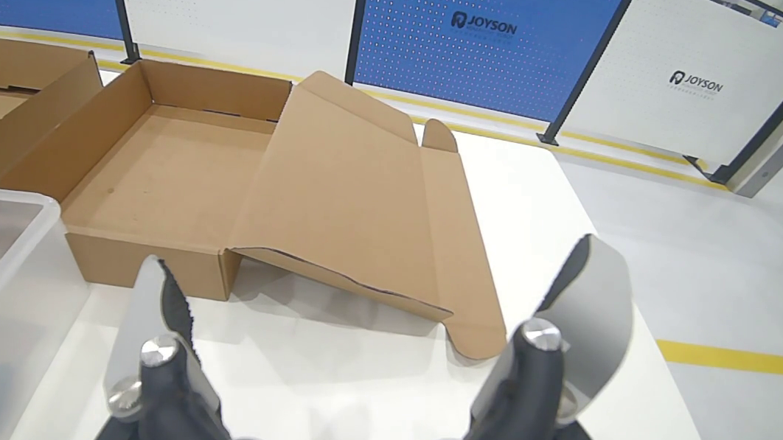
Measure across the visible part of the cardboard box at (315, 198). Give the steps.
Physical span ≈ 48.1 cm
Endpoints: (39, 143), (478, 231)
Span in the image = sqrt((478 - 39)^2 + (231 - 143)^2) = 448 px
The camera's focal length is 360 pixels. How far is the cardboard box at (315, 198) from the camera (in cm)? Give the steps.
Depth = focal length * physical span / span in the image = 360 * 48.1 / 448 = 38.7 cm
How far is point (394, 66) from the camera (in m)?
2.295
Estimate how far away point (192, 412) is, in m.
0.068
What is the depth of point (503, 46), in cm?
212.4
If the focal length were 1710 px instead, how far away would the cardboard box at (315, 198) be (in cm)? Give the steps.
Depth = focal length * physical span / span in the image = 1710 * 48.1 / 448 = 183.6 cm
